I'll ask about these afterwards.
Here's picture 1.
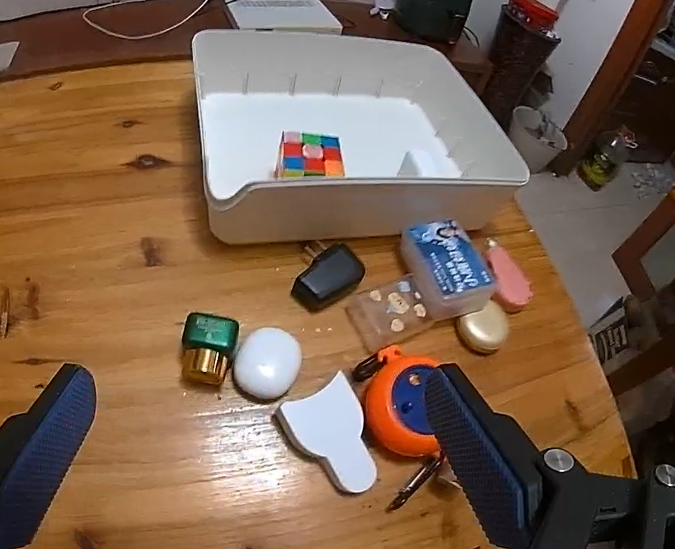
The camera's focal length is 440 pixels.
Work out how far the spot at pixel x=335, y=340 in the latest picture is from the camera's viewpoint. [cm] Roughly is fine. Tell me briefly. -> Around 35 cm.
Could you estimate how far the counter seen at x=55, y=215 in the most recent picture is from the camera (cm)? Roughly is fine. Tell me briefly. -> 34 cm.
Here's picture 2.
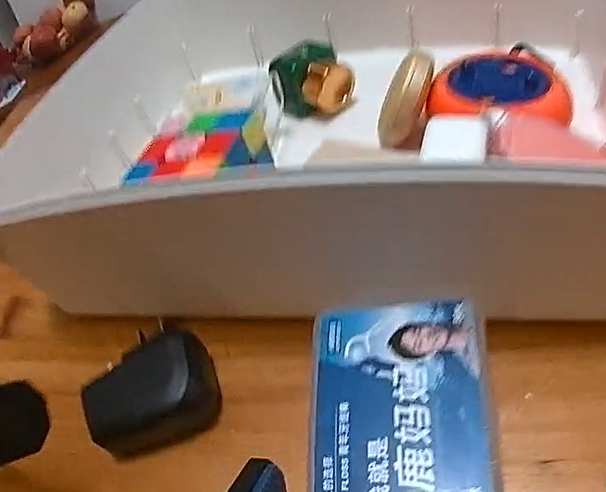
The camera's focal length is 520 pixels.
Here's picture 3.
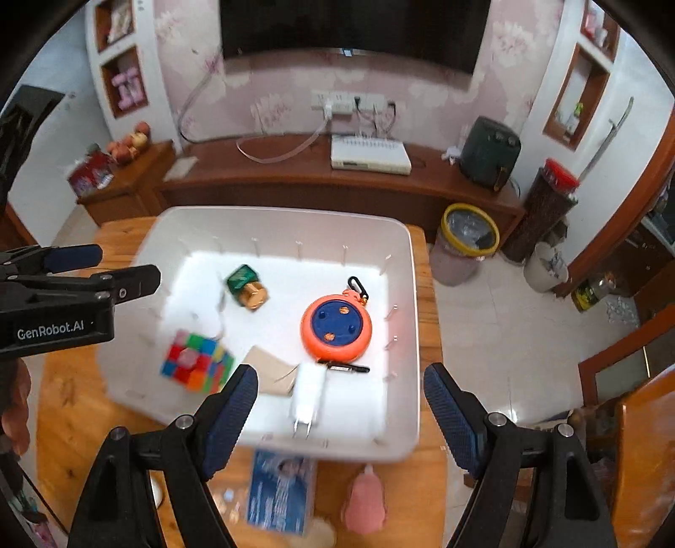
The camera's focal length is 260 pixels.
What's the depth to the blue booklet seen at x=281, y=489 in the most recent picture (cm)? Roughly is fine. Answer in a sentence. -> It's 18 cm away.
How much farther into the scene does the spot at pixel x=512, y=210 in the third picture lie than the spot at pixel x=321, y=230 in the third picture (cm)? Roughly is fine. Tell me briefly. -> Something like 64 cm.
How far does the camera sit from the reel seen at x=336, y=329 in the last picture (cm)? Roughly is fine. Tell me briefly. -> Approximately 26 cm.
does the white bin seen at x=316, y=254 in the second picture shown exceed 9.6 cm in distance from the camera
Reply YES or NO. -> YES.
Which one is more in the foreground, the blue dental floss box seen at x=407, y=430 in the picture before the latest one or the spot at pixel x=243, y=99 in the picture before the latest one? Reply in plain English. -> Should be the blue dental floss box seen at x=407, y=430 in the picture before the latest one.
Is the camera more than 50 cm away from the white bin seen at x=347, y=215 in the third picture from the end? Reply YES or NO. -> NO.
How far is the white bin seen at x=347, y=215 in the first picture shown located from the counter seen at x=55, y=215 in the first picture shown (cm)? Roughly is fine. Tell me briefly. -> roughly 26 cm
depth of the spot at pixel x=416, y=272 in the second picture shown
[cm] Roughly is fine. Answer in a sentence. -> The depth is 17 cm.
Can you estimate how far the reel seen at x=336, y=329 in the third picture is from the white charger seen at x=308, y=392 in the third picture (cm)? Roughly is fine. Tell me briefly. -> About 7 cm.
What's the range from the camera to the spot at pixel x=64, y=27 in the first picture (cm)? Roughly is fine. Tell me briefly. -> Around 97 cm.
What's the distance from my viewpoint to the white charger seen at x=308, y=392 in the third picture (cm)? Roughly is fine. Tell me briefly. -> Depth: 22 cm.
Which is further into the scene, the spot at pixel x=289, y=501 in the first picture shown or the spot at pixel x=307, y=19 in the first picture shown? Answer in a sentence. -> The spot at pixel x=307, y=19 in the first picture shown is the farther one.
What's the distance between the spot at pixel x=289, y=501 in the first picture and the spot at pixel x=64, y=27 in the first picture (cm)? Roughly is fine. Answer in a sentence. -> I get 137 cm.
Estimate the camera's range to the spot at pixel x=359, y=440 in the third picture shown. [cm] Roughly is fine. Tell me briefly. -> About 24 cm.
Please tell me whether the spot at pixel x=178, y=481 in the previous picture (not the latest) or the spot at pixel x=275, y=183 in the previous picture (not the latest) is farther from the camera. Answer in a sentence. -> I think the spot at pixel x=178, y=481 in the previous picture (not the latest).
